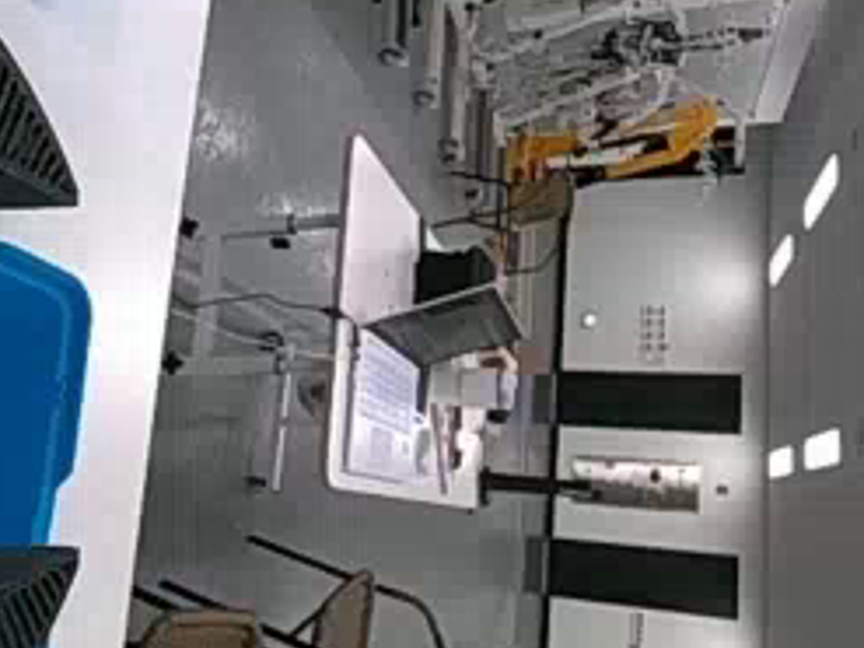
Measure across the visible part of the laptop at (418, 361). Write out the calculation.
True span ≈ 33.5 cm
Endpoints: (348, 453), (474, 289)
Span in pixels = √((474 − 348)² + (453 − 289)²) = 207 px
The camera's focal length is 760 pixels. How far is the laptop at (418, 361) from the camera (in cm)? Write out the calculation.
Distance = focal length × true span / span in pixels = 760 × 33.5 / 207 = 123.0 cm
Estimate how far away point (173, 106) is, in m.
0.671
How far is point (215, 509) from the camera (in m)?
2.274
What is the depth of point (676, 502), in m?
7.792
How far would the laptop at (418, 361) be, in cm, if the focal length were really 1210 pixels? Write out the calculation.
Distance = focal length × true span / span in pixels = 1210 × 33.5 / 207 = 195.8 cm
